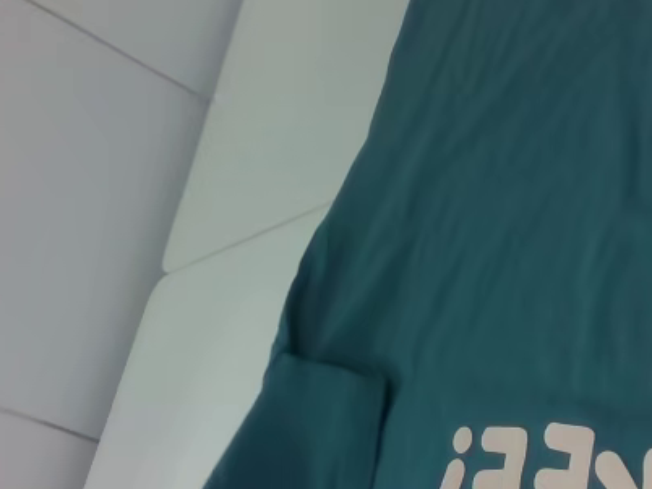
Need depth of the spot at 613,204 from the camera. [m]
Roughly 0.467 meters.
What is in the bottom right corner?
Pale printed lettering
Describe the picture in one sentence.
A teal shirt with pale lettering lies against a white surface divided by thin seams.
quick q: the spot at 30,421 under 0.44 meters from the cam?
No
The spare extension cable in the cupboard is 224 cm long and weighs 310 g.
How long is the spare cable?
224 cm
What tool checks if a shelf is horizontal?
A spirit level
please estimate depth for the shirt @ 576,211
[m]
Its depth is about 0.488 meters.
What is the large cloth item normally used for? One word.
Wearing
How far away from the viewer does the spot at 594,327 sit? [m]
0.442 meters from the camera.
